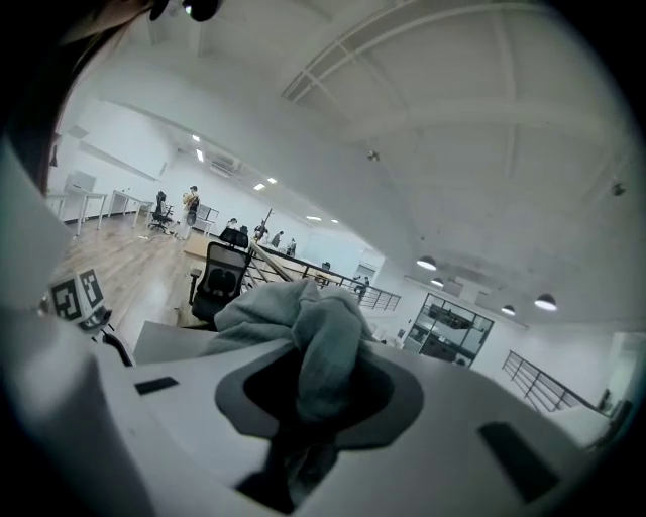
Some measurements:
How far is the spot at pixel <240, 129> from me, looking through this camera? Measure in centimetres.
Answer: 170.1
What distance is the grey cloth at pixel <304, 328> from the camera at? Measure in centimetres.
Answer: 8.8
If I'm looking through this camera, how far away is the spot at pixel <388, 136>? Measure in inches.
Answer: 80.3
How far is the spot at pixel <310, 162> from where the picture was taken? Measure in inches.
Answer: 94.9
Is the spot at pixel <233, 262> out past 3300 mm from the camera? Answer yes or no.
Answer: no
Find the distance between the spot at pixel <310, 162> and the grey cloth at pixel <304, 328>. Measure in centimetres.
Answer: 294.9
